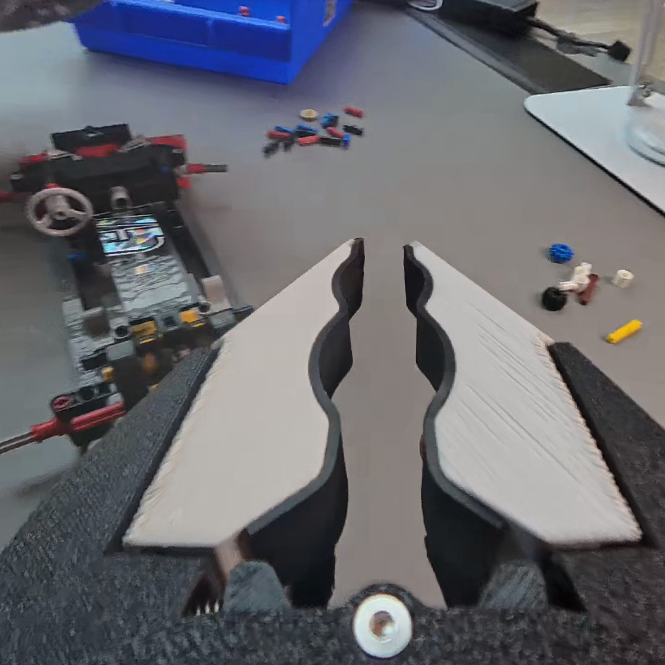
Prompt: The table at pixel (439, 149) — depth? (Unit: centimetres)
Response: 37.1 cm

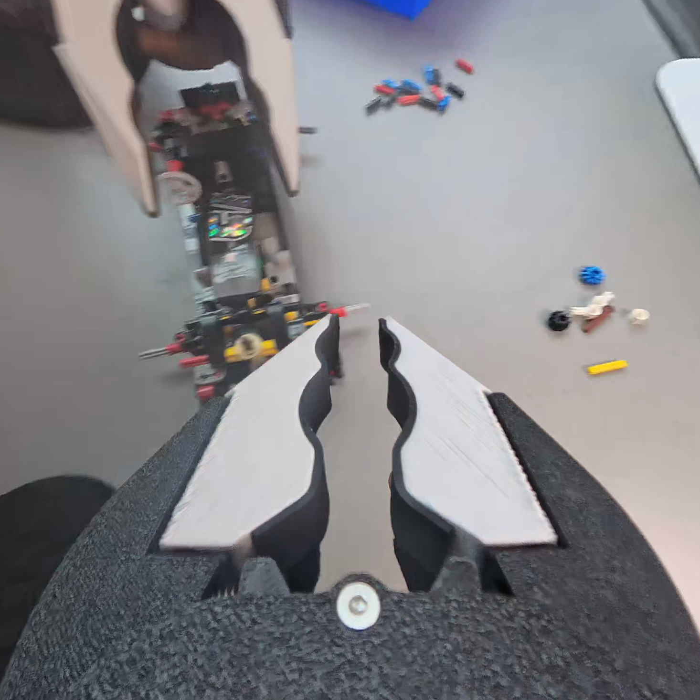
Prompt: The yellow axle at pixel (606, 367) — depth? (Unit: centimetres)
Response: 22.6 cm

